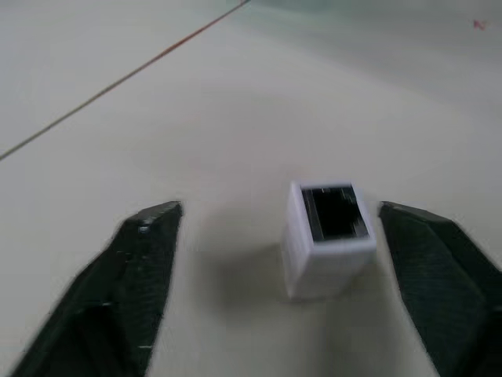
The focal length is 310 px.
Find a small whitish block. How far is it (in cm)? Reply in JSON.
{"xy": [328, 243], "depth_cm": 8.0}
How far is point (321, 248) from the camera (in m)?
0.079
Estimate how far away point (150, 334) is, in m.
0.071
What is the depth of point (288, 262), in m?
0.094
